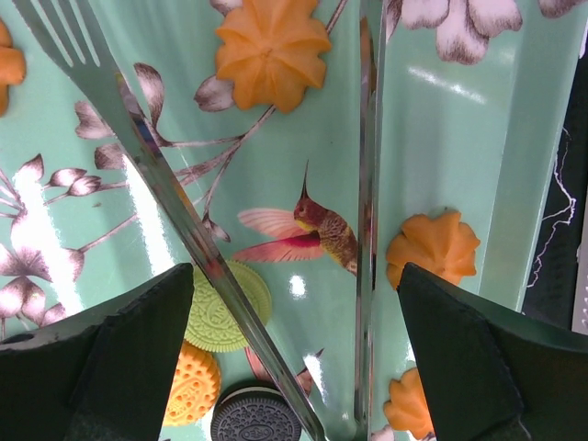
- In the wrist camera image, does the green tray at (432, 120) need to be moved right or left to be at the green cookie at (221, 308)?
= left
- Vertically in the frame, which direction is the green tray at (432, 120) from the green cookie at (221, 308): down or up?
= up
